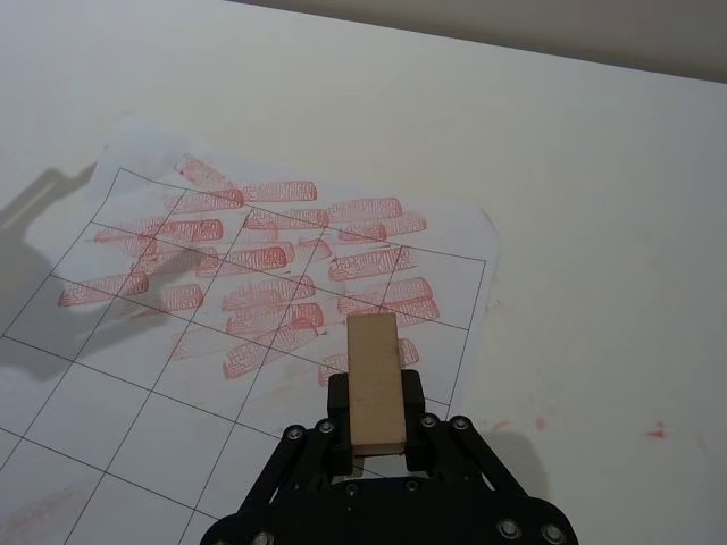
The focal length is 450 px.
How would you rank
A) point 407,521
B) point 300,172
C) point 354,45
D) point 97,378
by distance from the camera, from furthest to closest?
point 354,45 → point 300,172 → point 97,378 → point 407,521

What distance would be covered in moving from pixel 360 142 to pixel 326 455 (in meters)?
0.179

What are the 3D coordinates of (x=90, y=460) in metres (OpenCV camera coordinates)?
(-0.118, 0.081, 0.189)

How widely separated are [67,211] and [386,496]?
240 mm

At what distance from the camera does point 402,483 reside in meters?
0.111

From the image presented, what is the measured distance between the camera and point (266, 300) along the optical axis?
219mm

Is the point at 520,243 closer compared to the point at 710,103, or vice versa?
the point at 520,243

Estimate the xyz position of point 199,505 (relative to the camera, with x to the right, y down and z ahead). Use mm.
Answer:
(-68, 95, 180)

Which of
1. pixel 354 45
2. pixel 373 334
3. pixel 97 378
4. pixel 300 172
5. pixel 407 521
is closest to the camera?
pixel 407 521

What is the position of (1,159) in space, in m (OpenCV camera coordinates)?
(-0.219, -0.068, 0.265)

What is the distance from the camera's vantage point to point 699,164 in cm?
24.7

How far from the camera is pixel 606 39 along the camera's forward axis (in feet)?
0.928

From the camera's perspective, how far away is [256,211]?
241 millimetres

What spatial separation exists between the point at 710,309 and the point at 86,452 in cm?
29.1

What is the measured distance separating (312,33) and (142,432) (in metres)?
0.256

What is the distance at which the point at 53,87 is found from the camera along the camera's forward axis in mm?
288

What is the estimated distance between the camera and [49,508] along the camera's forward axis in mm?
181

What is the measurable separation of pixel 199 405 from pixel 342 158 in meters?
0.150

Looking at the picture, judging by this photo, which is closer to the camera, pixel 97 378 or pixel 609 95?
pixel 97 378

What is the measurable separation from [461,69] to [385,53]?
0.050 m

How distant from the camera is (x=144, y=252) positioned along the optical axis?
23.5 centimetres

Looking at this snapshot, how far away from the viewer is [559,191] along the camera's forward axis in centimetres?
24.2

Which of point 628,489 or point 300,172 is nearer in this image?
point 628,489
